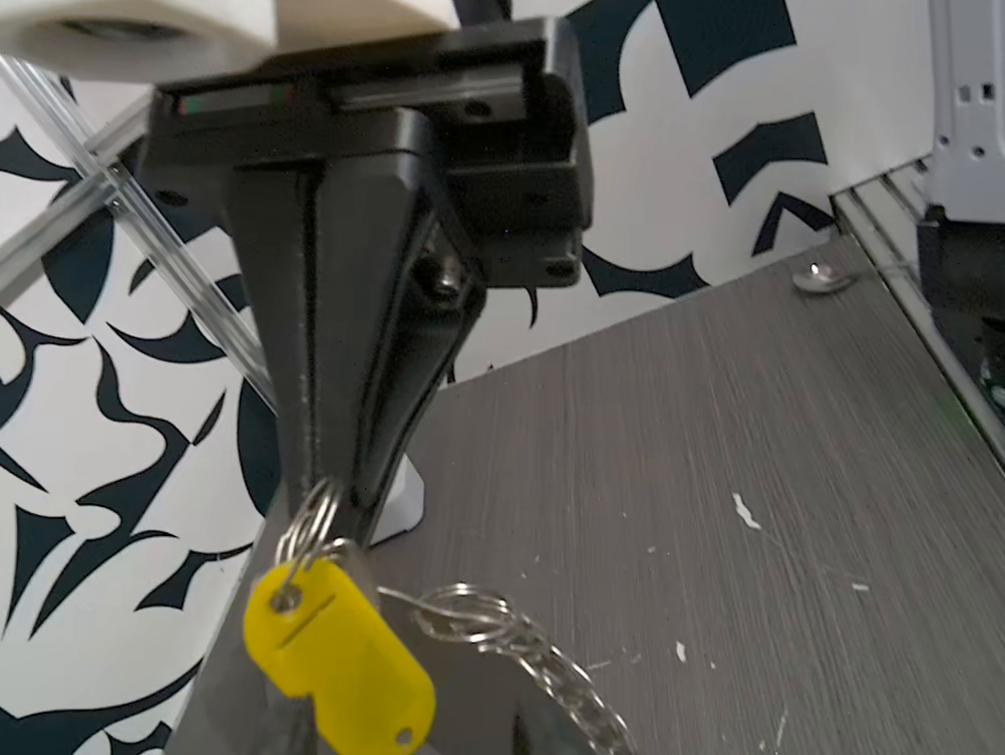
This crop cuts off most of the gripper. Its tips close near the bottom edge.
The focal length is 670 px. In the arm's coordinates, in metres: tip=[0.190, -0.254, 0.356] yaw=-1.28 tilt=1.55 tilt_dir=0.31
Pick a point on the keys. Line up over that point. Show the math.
Keys: at (341, 671)
Going straight down, the gripper lands: below the image
Error right in the image ≈ -0.023 m
Error up in the image ≈ 0.029 m
Image right, in the arm's axes = (cos(yaw), sin(yaw)) = (cos(-1.28), sin(-1.28)) = (0.287, -0.958)
Image up, in the arm's axes = (-sin(yaw), cos(yaw)) = (0.958, 0.287)
Move = error right × image right + error up × image up = -0.023 × (0.287, -0.958) + 0.029 × (0.958, 0.287) = (0.021, 0.030) m
New position = tip + move = (0.190, -0.254) + (0.021, 0.030) = (0.211, -0.224) m
Distance to move = √(0.021² + 0.030²) = 0.037 m
Lined up already (within 0.02 m)? 0.037 ≥ 0.02, so no
